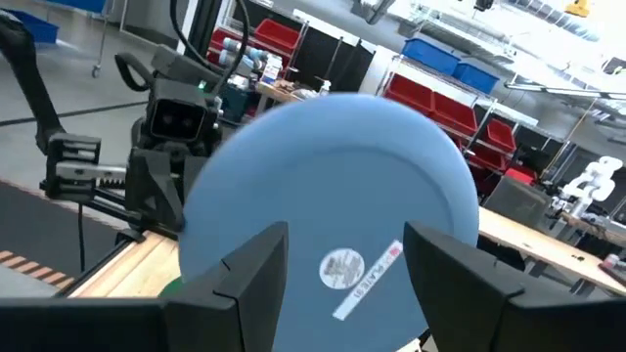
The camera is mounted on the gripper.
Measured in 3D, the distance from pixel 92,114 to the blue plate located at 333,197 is 3.69 m.
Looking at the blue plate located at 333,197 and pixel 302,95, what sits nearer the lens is the blue plate located at 333,197.
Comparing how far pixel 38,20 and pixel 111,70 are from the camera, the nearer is pixel 38,20.
